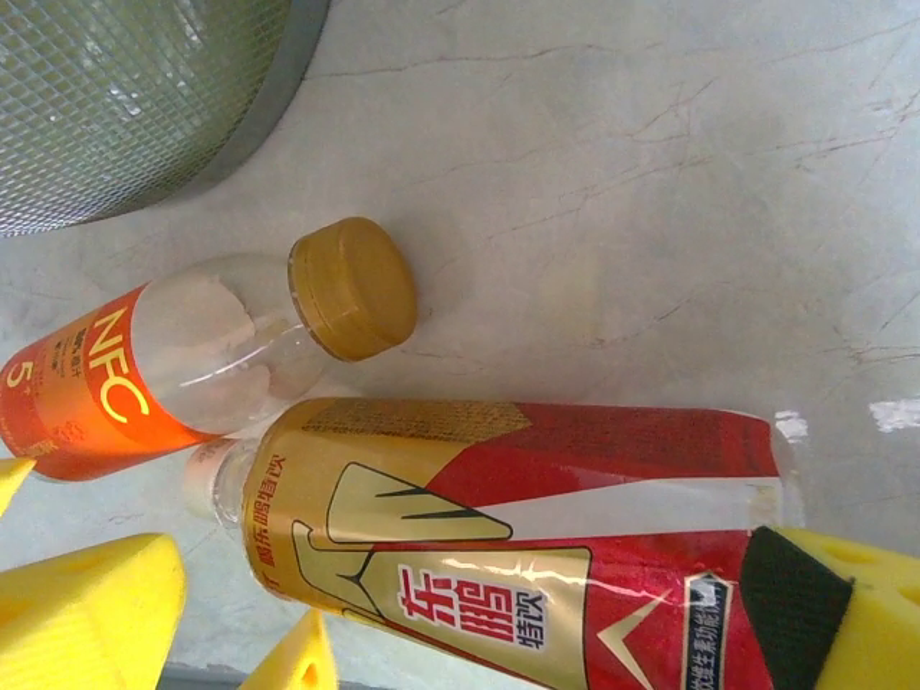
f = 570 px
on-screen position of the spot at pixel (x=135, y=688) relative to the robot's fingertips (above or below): below
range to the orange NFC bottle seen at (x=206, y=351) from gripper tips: 12.0 centimetres
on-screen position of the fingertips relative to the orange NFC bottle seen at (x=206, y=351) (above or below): below
